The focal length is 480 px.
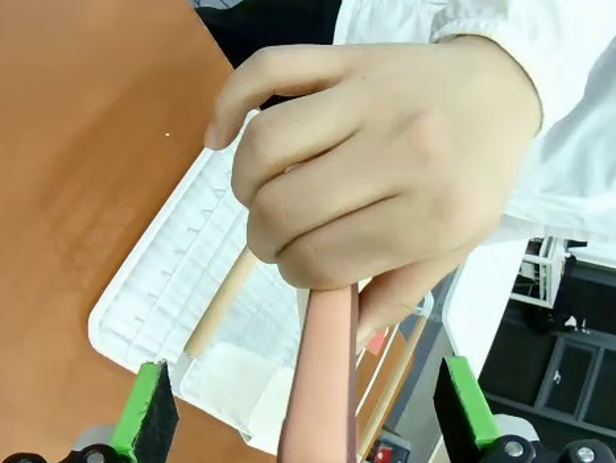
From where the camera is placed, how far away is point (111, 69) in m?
0.396

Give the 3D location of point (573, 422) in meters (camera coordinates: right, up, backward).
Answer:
(2.676, -1.906, -4.028)

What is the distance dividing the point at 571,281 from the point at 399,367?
4906 mm

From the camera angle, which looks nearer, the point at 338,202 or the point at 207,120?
the point at 338,202

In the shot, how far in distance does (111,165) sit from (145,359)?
209mm

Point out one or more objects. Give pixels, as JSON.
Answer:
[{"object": "pink handle", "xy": [319, 405]}]

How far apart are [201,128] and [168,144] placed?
0.150ft

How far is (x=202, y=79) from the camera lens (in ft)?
1.585

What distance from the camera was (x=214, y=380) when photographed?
428mm

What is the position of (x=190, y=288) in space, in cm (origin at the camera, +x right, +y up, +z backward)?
(-13.0, -6.3, -51.7)

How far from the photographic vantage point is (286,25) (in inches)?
26.78

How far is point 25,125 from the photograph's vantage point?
0.342m

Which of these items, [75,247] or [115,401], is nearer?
[75,247]

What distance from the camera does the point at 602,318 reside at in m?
4.520

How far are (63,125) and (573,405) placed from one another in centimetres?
511.7

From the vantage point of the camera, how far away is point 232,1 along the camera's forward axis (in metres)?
1.472

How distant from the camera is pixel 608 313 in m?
4.521

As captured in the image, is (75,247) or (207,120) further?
(207,120)
